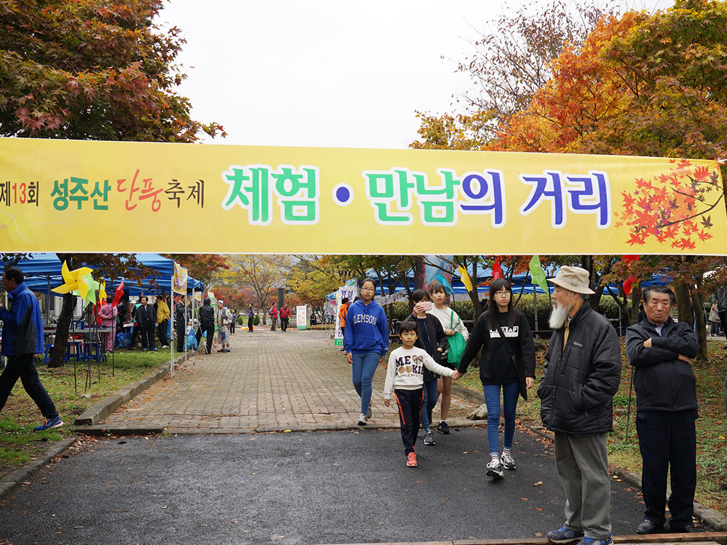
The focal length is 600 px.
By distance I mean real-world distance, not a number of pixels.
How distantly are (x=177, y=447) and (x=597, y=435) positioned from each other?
16.3ft

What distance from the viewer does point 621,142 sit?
853cm

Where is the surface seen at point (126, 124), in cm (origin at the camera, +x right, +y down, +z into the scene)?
(-279, -174, 709)

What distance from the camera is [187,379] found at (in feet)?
45.9

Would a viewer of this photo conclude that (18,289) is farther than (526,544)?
Yes

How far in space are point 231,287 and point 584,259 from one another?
4591 cm

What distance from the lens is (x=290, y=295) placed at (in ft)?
201

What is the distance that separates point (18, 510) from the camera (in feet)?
15.8

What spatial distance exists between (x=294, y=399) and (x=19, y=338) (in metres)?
4.73

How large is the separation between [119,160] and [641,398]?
4317 mm

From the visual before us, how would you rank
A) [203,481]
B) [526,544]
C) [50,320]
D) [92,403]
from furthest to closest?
[50,320], [92,403], [203,481], [526,544]

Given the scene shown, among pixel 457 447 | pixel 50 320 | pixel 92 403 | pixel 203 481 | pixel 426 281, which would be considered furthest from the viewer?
pixel 50 320

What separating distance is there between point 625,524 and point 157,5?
973 cm

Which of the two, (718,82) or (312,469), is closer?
(312,469)

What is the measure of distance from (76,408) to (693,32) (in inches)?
420

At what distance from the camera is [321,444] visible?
7.17 meters

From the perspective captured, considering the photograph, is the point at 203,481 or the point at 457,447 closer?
the point at 203,481

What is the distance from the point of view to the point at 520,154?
489 centimetres

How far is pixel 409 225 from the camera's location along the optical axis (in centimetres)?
469

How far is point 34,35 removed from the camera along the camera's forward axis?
259 inches

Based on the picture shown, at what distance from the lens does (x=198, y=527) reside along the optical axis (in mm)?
4459

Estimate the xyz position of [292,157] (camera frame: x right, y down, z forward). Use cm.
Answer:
(-56, -91, 472)

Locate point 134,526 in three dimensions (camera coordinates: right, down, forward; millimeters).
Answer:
(-1700, 1890, 4475)
